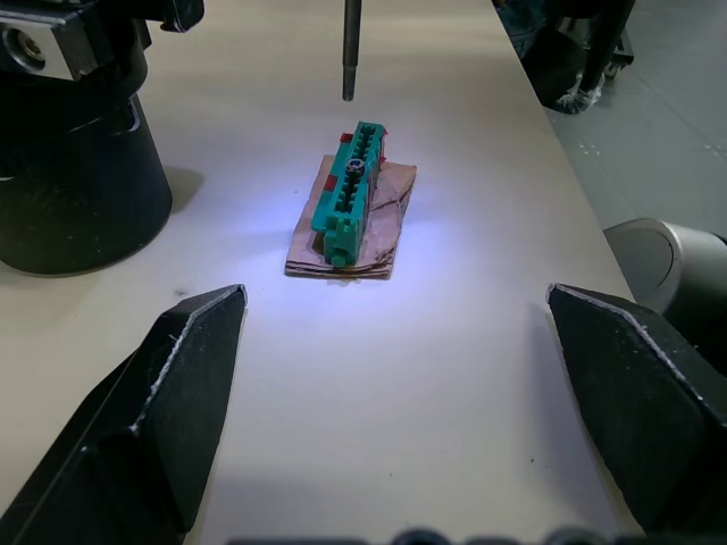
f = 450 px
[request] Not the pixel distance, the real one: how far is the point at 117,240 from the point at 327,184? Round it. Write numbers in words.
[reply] two inches
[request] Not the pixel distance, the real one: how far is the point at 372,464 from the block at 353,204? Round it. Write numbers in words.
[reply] two inches
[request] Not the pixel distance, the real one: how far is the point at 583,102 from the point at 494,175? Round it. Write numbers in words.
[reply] forty-one inches
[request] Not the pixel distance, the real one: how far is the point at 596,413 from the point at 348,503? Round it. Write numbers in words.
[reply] two inches
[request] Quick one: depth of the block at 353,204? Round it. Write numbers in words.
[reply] four inches
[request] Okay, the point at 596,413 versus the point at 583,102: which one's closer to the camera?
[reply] the point at 596,413
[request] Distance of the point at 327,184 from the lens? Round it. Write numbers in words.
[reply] five inches
